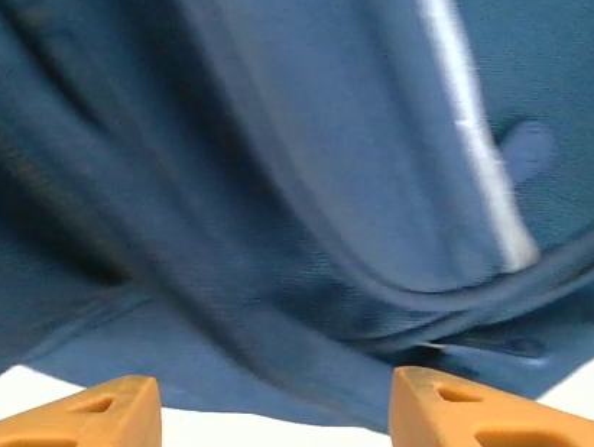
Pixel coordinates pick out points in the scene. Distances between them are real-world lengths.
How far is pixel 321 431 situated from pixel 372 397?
0.055 m

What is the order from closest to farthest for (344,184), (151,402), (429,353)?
(151,402), (344,184), (429,353)

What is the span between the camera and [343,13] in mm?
118

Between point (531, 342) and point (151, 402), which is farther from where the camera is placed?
point (531, 342)

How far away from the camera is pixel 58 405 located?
0.079 metres

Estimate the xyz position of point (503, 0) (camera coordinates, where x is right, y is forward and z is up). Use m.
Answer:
(0.052, 0.142, 0.057)

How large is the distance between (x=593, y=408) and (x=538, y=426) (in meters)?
0.227

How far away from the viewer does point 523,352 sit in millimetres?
179

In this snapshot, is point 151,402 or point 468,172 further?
point 468,172

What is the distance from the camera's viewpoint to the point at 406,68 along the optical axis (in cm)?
12.7

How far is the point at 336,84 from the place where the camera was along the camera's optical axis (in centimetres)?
12.1

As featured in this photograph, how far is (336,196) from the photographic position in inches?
5.02

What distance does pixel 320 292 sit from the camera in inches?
5.53

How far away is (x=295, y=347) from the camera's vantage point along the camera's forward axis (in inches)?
5.53

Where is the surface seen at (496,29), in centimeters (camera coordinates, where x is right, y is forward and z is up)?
(5.1, 14.3, 4.9)

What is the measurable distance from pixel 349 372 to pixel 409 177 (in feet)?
0.176

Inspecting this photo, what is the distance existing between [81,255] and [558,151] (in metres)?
0.127
